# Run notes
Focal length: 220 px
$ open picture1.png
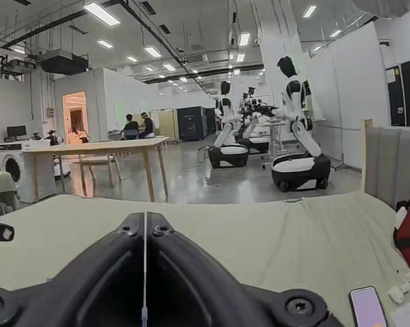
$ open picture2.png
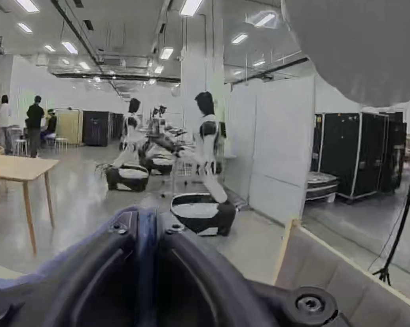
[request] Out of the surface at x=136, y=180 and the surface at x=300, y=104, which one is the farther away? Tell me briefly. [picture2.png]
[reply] The surface at x=136, y=180 lies farther out.
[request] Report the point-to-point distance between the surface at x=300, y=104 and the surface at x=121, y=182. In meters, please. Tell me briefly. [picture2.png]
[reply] I'd say 2.82 m.
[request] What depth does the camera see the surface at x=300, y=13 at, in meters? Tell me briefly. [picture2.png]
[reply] Around 0.84 m.
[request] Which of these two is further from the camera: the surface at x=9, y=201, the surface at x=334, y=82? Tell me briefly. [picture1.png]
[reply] The surface at x=334, y=82 sits farther back.
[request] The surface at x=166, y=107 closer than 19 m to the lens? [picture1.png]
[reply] yes
